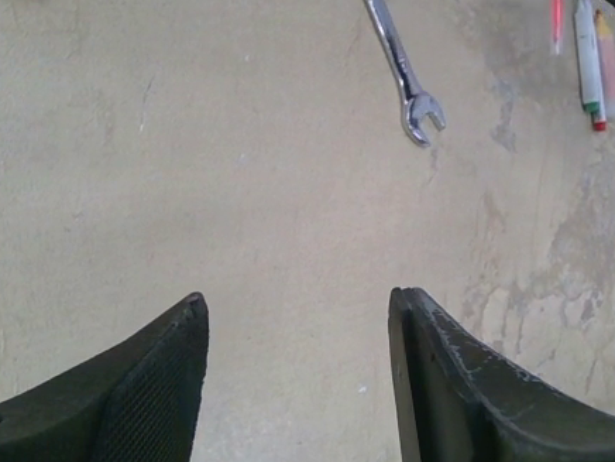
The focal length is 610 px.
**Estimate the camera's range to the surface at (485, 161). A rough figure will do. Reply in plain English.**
Looks like 45 cm.

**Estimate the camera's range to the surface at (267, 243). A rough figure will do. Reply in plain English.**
Looks like 34 cm.

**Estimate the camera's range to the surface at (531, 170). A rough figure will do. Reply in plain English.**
Looks like 48 cm.

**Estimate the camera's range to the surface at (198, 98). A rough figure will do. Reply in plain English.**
Looks like 32 cm.

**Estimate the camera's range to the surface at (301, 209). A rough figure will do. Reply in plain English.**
Looks like 35 cm.

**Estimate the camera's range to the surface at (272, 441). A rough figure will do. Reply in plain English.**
Looks like 33 cm.

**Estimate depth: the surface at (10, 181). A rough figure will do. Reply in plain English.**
Around 27 cm.

